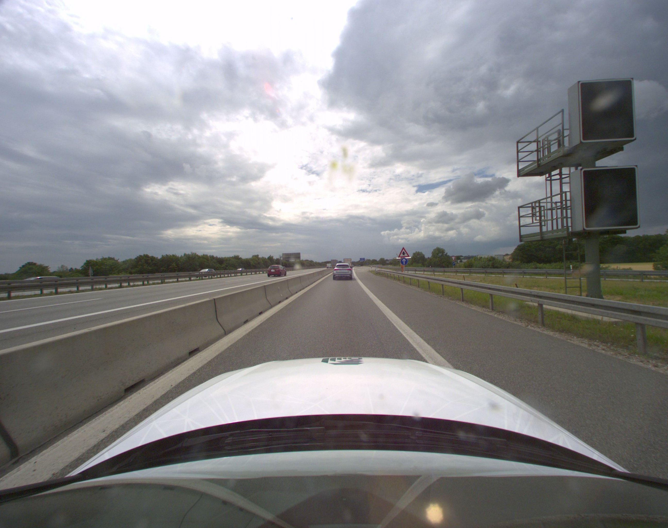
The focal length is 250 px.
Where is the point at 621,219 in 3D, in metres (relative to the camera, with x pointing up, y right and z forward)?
(1.10, 7.36, 6.51)

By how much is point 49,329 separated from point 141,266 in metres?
87.6

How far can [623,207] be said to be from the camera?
6569 mm

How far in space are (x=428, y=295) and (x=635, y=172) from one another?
7.30m

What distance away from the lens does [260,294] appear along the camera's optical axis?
8549mm

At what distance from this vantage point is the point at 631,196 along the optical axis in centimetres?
648

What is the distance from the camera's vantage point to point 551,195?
24.1 feet

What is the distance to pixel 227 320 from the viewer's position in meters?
5.91

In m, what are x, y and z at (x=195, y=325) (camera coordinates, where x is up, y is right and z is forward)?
(-1.19, -2.74, 4.79)

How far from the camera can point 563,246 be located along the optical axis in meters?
8.18

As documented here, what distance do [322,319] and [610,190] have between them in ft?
27.2

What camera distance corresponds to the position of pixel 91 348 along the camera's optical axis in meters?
2.82

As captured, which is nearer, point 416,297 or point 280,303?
point 280,303

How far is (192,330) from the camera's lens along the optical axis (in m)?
4.68

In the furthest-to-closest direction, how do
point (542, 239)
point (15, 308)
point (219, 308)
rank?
point (15, 308)
point (542, 239)
point (219, 308)

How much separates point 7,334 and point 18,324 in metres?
1.42

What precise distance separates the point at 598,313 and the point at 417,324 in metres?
3.30

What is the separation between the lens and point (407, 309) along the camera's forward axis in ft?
26.8

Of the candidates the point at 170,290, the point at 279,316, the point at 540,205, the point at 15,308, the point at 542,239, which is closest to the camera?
the point at 279,316

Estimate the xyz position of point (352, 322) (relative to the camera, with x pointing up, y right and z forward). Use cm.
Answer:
(-148, 34, 626)

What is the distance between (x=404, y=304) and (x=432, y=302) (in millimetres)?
1303

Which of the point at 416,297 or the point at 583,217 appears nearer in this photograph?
the point at 583,217
